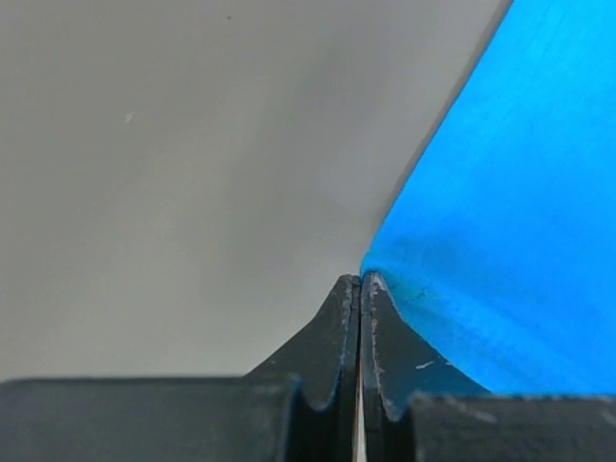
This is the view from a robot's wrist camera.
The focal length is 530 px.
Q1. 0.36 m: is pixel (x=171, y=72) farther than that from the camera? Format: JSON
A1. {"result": false}

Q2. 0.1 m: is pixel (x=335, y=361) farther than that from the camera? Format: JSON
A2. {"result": false}

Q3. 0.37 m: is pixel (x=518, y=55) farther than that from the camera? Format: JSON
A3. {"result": false}

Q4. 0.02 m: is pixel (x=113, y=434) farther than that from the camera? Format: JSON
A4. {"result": true}

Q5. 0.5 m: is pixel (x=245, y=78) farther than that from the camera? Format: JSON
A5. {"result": false}

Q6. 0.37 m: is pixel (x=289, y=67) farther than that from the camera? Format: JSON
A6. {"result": false}

